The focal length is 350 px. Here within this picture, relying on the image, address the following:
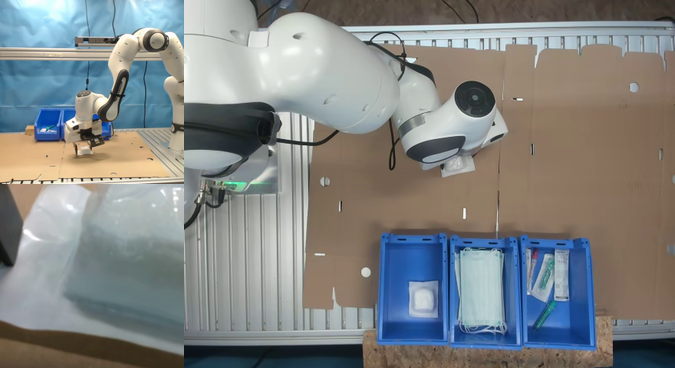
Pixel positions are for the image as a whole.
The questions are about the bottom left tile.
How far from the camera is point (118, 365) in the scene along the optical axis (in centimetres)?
9.0

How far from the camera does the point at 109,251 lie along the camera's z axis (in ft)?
0.300

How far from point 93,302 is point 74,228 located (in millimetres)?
33

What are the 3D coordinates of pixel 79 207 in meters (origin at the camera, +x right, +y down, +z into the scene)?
(-0.005, -0.026, 0.131)

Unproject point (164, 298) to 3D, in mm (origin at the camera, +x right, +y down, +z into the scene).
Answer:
(20, 6, 93)

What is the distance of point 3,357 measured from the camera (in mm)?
91

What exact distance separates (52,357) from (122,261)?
0.030 m

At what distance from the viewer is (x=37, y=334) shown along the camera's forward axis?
9.6cm

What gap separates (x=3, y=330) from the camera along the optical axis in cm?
9.6

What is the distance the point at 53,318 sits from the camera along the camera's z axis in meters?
0.098

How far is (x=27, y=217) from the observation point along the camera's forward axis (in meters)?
0.128

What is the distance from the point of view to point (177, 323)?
96 millimetres

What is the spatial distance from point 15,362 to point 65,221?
55 mm

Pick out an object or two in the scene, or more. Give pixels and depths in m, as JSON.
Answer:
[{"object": "cotton packet", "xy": [160, 253], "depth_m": 0.087}]
